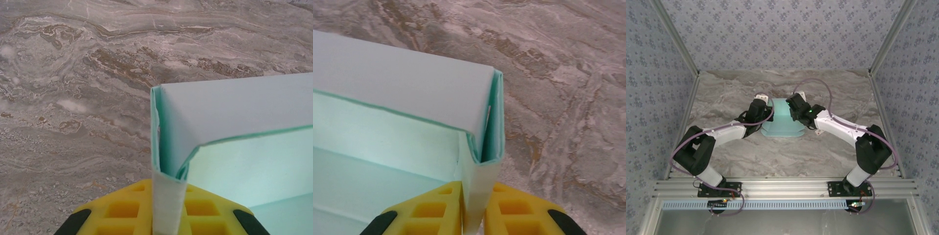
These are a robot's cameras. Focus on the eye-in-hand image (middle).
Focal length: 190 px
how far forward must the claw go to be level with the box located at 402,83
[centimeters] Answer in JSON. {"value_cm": 1.0}
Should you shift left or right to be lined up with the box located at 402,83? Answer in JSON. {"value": "left"}
